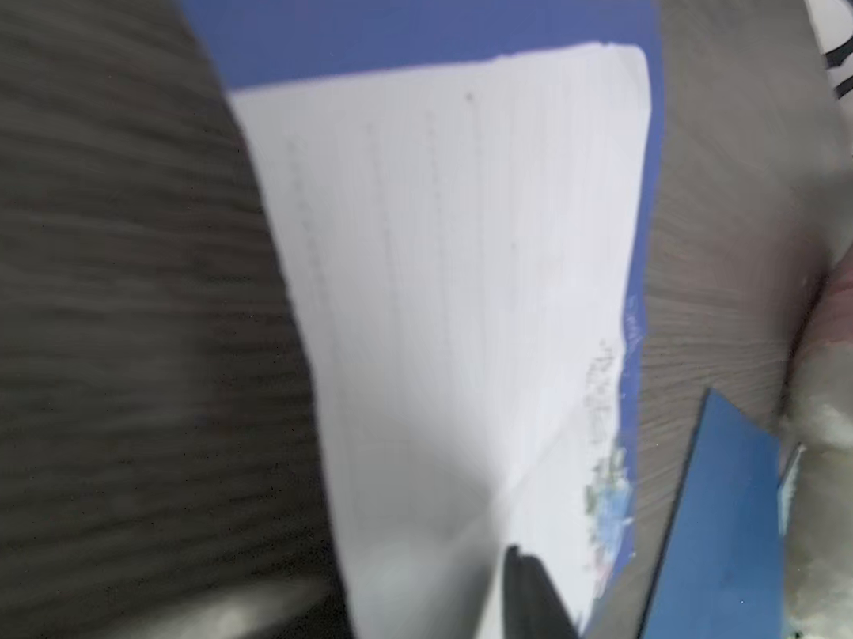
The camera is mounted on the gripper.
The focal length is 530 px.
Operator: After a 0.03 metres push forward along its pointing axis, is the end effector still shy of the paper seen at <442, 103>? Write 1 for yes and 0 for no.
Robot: 0
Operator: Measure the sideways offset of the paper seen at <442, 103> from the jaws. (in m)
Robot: left 0.001 metres
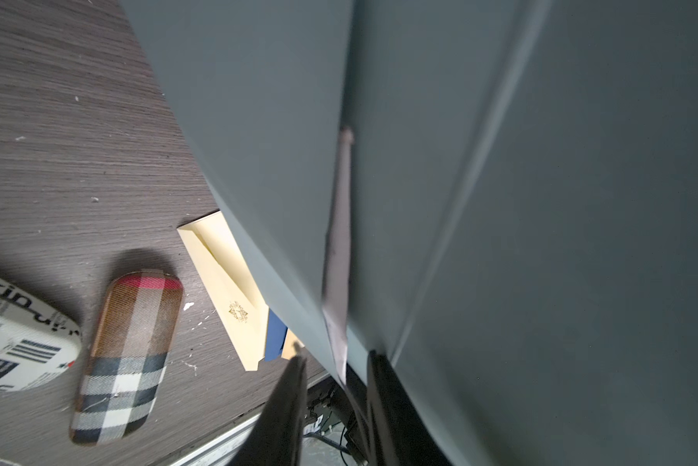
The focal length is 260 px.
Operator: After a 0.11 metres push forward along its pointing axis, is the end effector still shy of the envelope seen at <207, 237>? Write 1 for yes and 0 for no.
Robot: 1
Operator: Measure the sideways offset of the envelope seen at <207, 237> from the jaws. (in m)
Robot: left 0.134 metres
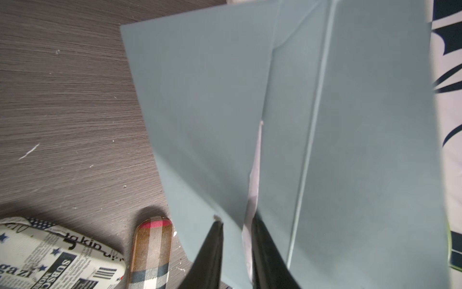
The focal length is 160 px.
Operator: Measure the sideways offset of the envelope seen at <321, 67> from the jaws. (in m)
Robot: right 0.027 metres
